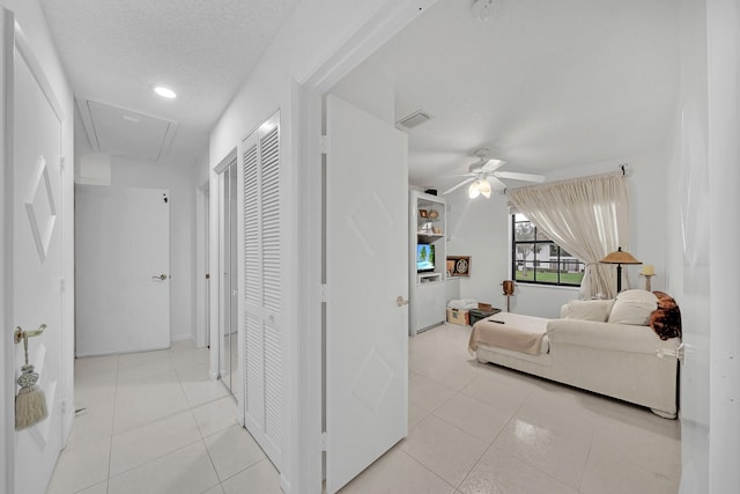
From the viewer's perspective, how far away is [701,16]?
0.56 meters

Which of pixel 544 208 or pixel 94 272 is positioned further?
pixel 544 208

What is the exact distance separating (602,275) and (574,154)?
68.0 inches

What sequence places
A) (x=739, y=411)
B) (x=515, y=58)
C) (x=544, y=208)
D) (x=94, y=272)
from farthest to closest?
(x=544, y=208) > (x=94, y=272) > (x=515, y=58) > (x=739, y=411)

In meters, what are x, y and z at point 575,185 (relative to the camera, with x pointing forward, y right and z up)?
(3.95, 2.98, 0.89)

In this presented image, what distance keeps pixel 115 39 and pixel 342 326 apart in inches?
85.1

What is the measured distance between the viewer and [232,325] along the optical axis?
2412 millimetres

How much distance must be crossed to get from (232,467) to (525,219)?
16.5ft

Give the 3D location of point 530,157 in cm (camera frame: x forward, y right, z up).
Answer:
(363, 214, 119)

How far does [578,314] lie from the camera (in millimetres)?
2609

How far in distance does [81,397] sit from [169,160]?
2804mm

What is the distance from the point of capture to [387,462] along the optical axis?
5.47 ft

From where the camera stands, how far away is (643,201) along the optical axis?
3.54 m

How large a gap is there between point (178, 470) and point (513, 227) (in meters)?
5.15

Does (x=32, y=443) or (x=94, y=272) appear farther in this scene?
(x=94, y=272)

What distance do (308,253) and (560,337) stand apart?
2.50 meters

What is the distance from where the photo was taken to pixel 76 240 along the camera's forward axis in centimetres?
318

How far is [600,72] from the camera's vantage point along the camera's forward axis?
6.14 feet

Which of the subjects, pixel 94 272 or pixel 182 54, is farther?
pixel 94 272

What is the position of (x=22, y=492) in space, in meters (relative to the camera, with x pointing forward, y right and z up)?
(1.16, -1.48, -1.04)

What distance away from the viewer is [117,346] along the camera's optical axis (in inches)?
132

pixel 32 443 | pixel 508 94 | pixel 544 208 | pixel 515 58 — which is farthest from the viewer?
pixel 544 208

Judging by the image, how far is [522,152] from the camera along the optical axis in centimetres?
341
